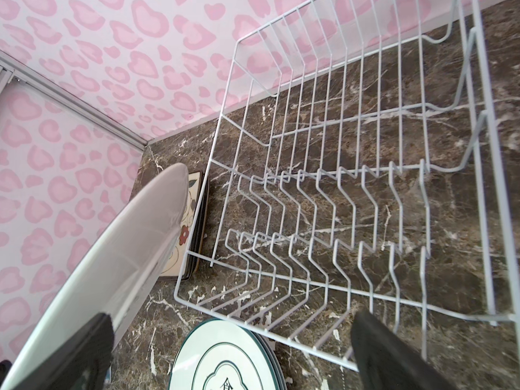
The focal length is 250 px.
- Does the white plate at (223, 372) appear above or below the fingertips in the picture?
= below
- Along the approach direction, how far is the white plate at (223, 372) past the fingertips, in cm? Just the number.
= 15.2
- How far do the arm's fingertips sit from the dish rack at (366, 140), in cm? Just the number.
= 36.5
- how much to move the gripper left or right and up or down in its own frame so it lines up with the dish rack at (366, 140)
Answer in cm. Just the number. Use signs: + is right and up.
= (20.8, -3.1)
